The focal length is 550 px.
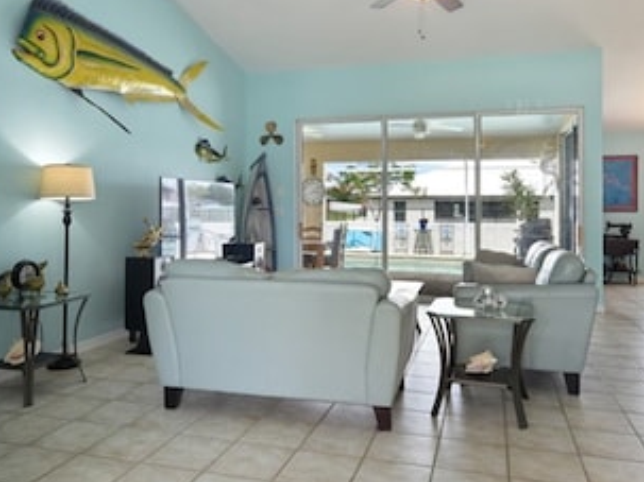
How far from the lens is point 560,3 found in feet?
17.3

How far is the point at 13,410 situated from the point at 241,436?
1.42 meters

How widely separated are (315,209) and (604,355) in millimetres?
4147

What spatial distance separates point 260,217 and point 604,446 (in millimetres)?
5295

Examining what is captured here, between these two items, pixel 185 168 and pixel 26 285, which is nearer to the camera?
pixel 26 285

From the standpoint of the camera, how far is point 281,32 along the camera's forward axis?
6.36 metres

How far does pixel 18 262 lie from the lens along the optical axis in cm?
399

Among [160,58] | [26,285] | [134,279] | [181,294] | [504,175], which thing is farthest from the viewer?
[504,175]

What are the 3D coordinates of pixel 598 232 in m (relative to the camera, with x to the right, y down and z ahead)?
(3.20, -0.11, 6.21)

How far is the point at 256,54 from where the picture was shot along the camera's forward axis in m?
6.93

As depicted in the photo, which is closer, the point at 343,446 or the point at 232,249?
the point at 343,446

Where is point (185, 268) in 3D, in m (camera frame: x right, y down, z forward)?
(-0.75, 0.15, 3.13)

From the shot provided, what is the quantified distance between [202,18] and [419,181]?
10.8ft

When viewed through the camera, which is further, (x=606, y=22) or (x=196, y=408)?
(x=606, y=22)

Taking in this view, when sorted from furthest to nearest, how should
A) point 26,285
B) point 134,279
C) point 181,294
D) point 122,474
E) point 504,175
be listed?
1. point 504,175
2. point 134,279
3. point 26,285
4. point 181,294
5. point 122,474

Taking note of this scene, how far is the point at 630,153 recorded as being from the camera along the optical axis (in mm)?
9024

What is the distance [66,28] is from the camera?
4.29 meters

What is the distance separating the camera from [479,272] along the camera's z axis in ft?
13.9

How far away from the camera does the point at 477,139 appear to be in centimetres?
679

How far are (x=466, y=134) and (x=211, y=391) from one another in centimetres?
485

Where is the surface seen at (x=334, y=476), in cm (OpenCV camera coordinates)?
(6, 103, 243)

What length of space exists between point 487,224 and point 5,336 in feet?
17.5

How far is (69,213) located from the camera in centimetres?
427
